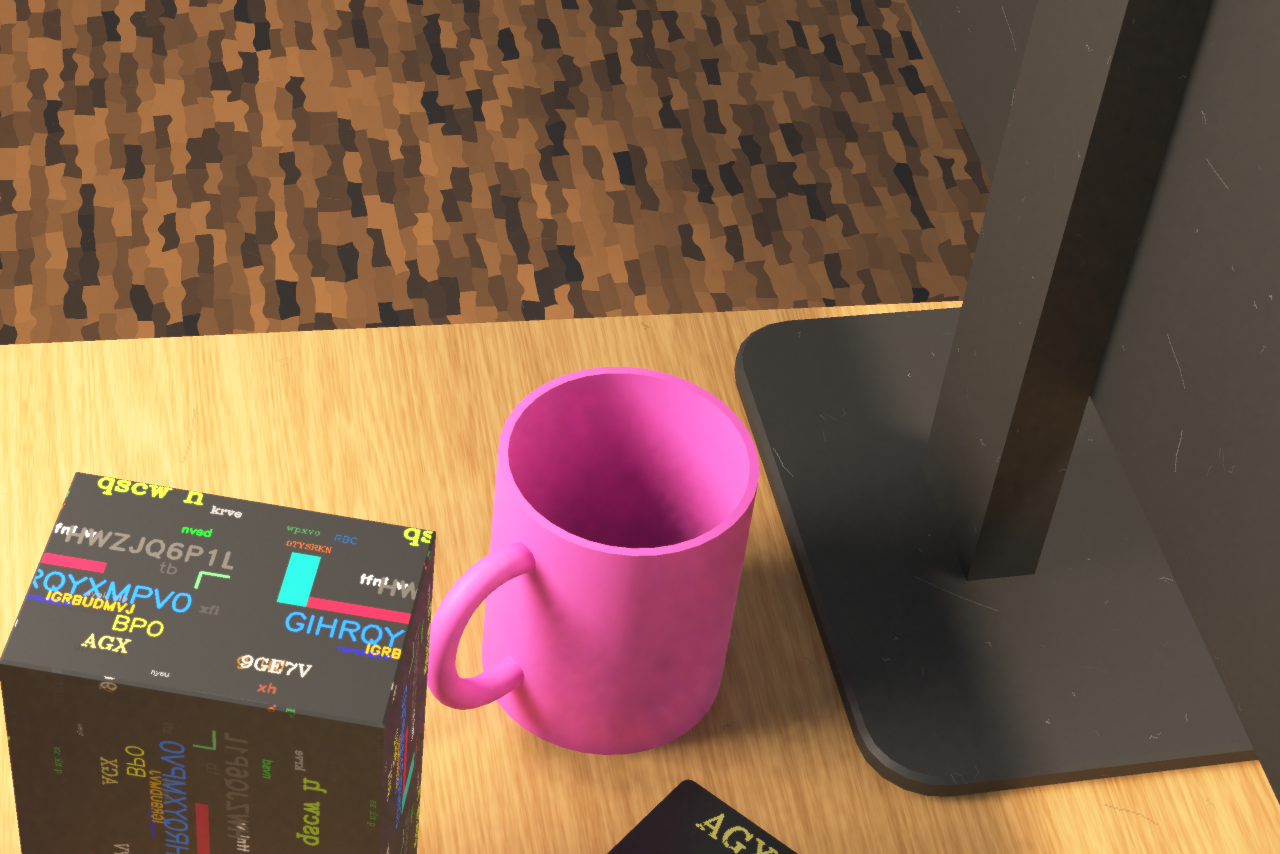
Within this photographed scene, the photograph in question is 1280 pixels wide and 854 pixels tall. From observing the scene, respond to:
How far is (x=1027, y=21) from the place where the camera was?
0.875m

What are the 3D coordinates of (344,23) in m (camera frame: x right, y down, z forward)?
(-0.293, -0.400, 2.585)

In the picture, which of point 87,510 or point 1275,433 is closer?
point 87,510

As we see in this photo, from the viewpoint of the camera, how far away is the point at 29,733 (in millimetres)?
649

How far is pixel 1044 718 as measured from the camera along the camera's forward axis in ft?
2.828

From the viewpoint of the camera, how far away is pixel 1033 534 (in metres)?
0.891

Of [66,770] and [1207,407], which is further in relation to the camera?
[1207,407]

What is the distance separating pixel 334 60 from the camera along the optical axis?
2542mm

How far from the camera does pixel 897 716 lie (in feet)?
2.810

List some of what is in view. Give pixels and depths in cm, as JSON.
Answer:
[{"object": "mug", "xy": [597, 607], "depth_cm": 79.6}]

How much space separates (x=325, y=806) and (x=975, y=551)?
311 mm

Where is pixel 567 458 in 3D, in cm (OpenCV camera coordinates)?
(-2.4, 1.0, 85.4)

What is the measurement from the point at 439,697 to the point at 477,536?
0.109 meters

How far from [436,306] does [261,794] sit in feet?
5.477

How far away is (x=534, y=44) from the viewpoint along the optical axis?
8.499ft

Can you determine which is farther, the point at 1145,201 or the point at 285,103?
the point at 285,103

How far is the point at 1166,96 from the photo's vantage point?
757 millimetres

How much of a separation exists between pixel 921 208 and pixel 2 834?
176.1cm
